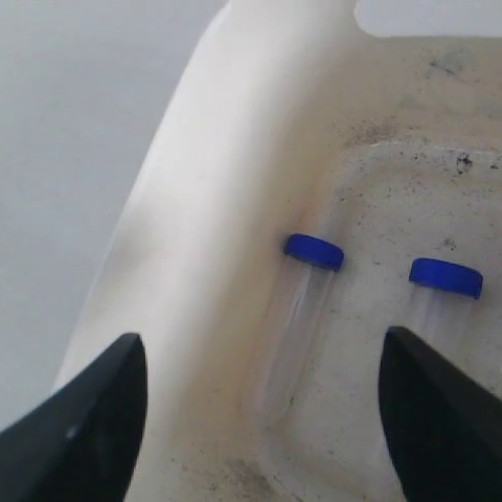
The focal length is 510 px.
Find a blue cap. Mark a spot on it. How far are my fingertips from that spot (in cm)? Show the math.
Where the fingertips would meet: at (260, 366), depth ≈ 12.0 cm
Blue cap: at (430, 272), depth ≈ 25.5 cm
Ahead = object depth − fingertip depth = 25.5 − 12.0 = 13.5 cm
Right of the fingertips ≈ 8.3 cm
Down from the fingertips ≈ -1.1 cm
Total distance = √(ahead² + right² + down²) = √(13.5² + 8.3² + (-1.1)²) = 15.9 cm
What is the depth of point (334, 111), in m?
0.287
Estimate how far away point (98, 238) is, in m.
0.397
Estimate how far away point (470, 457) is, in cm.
7.6
